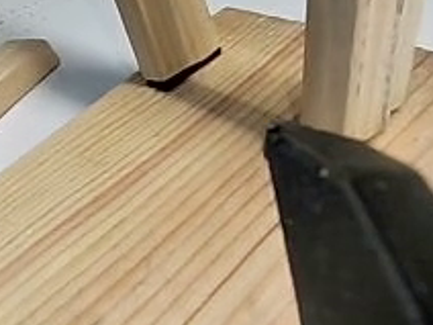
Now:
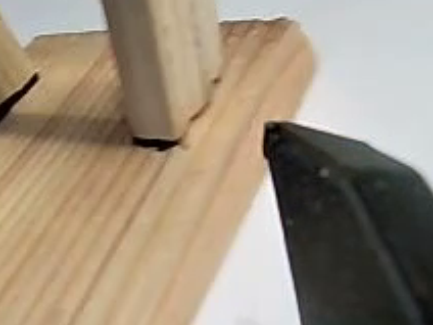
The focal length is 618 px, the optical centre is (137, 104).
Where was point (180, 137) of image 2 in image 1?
hidden
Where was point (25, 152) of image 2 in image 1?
[198, 123]
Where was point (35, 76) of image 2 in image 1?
[218, 50]
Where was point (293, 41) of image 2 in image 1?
out of view
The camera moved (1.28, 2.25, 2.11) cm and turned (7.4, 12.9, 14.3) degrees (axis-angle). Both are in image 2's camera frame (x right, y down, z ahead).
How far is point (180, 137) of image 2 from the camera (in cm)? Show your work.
In image 1: hidden, so can't triangulate
Depth by eye ~ 19.2 cm
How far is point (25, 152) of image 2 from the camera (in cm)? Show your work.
In image 1: (198, 123)
Lens distortion: small
Without the rotation = (198, 123) rotated by (-7.4, -12.9, -14.3) degrees = (72, 205)
Parallax in y = 205 - 152 = 53 px
Pixels from centre = 205 - 104 = 101 px
Depth = (focal length * move down - pixels from centre * move ahead) / parallax = (618 * 2.25 - 101 * 2.11) / 53 = (1390.5 - 213.11) / 53 = 1177.39 / 53 = 22.2 cm
